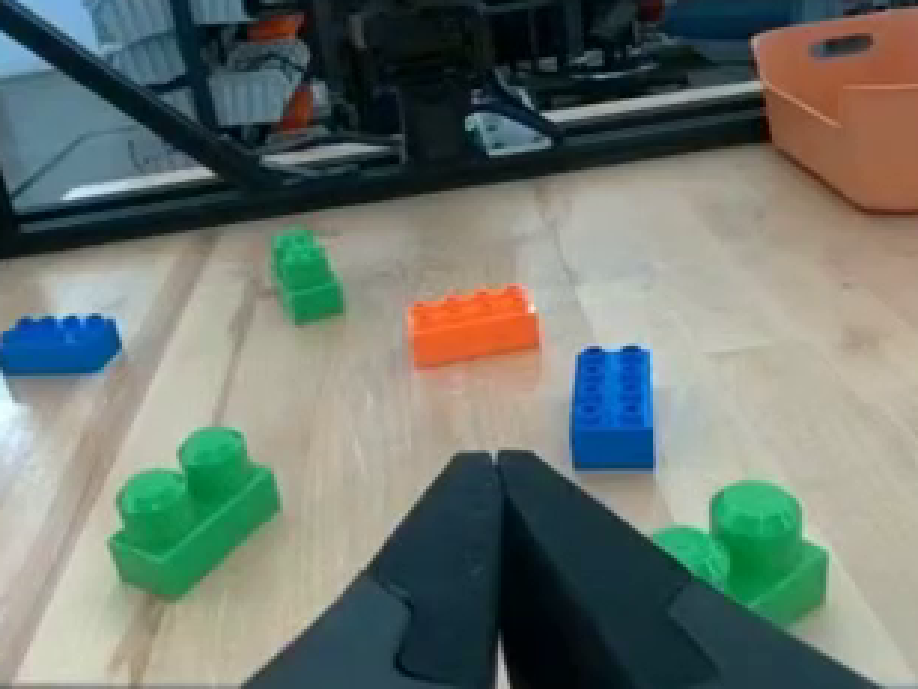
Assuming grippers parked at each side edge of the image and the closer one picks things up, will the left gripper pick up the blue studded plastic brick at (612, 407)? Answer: No
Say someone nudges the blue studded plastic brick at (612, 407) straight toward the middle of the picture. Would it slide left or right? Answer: Left
